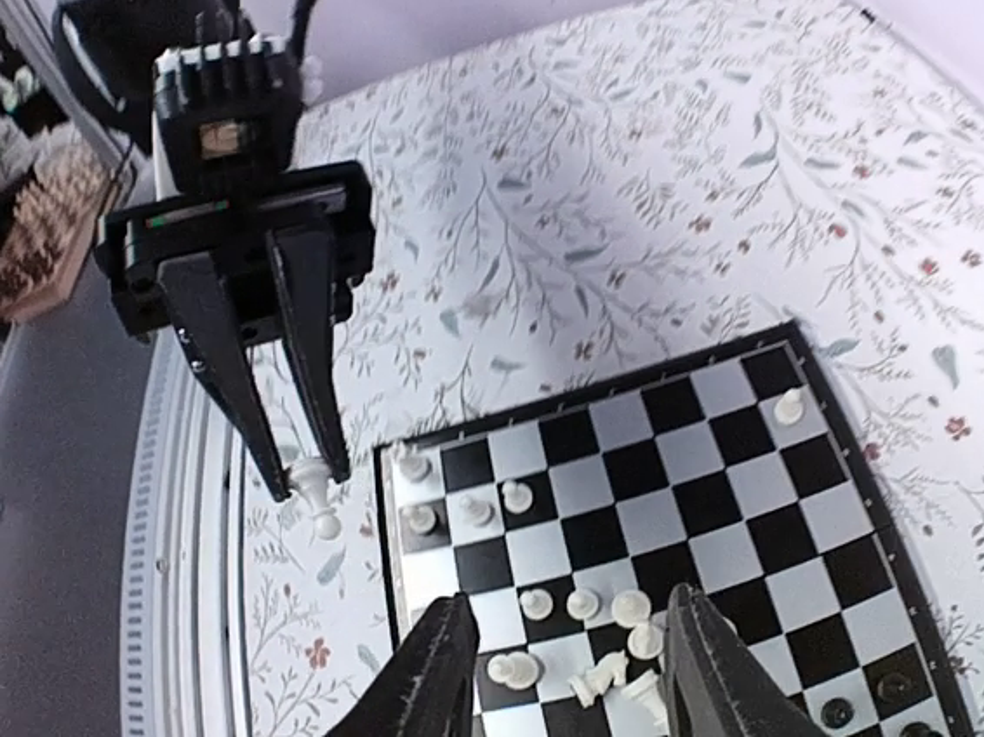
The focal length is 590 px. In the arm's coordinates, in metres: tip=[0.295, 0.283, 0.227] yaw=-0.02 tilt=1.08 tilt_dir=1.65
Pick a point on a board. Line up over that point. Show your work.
Board: pixel (666, 475)
Spot straight below the gripper: (644, 662)
Offset right in the picture ≈ 0.019 m
Offset up in the picture ≈ 0.101 m
Picture right, in the arm's axes = (cos(yaw), sin(yaw)) = (cos(-0.02), sin(-0.02)) = (1.000, -0.020)
Picture up, in the arm's axes = (-sin(yaw), cos(yaw)) = (0.020, 1.000)
Move = offset right * picture right + offset up * picture up = 0.019 * (1.000, -0.020) + 0.101 * (0.020, 1.000) = (0.021, 0.101) m
Target = tip + move = (0.295, 0.283) + (0.021, 0.101) = (0.316, 0.384) m
Distance to move = sqrt(0.021^2 + 0.101^2) = 0.103 m
Lined up before the move (within 0.02 m)? 0.103 >= 0.02, so no
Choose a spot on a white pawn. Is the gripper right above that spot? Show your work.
White pawn: pixel (306, 475)
Spot straight below the gripper: (644, 662)
Offset right in the picture ≈ -0.083 m
Offset up in the picture ≈ 0.045 m
Picture right, in the arm's axes = (cos(yaw), sin(yaw)) = (cos(-0.02), sin(-0.02)) = (1.000, -0.020)
Picture up, in the arm's axes = (-sin(yaw), cos(yaw)) = (0.020, 1.000)
Move = offset right * picture right + offset up * picture up = -0.083 * (1.000, -0.020) + 0.045 * (0.020, 1.000) = (-0.082, 0.047) m
Target = tip + move = (0.295, 0.283) + (-0.082, 0.047) = (0.213, 0.330) m
Distance to move = sqrt((-0.082)^2 + 0.047^2) = 0.095 m
Lined up (within 0.02 m)? 0.095 >= 0.02, so no
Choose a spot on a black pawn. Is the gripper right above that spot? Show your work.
Black pawn: pixel (837, 715)
Spot straight below the gripper: (644, 662)
Offset right in the picture ≈ 0.092 m
Offset up in the picture ≈ -0.039 m
Picture right, in the arm's axes = (cos(yaw), sin(yaw)) = (cos(-0.02), sin(-0.02)) = (1.000, -0.020)
Picture up, in the arm's axes = (-sin(yaw), cos(yaw)) = (0.020, 1.000)
Move = offset right * picture right + offset up * picture up = 0.092 * (1.000, -0.020) + (-0.039) * (0.020, 1.000) = (0.091, -0.041) m
Target = tip + move = (0.295, 0.283) + (0.091, -0.041) = (0.386, 0.242) m
Distance to move = sqrt(0.091^2 + (-0.041)^2) = 0.100 m
Lined up (within 0.02 m)? 0.100 >= 0.02, so no
